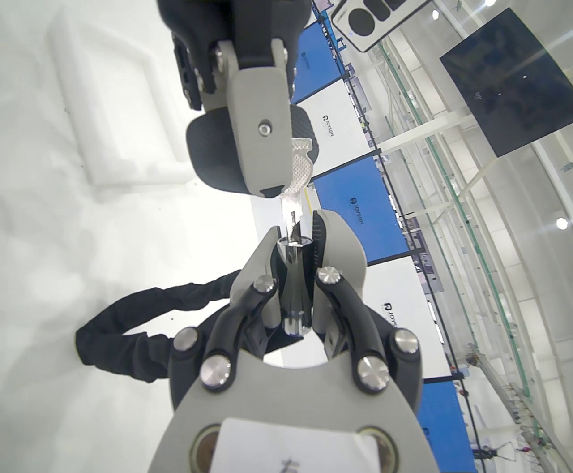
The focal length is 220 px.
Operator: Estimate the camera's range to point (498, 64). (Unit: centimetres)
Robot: Around 233.3 cm
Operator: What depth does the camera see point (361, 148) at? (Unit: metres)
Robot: Around 3.121 m
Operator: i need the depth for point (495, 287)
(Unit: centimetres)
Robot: Around 391.4 cm
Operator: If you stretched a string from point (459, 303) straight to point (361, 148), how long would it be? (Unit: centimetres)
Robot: Around 356.3 cm
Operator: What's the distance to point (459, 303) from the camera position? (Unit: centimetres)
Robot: Around 405.3 cm
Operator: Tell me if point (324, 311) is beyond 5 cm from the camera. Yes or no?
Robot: Yes
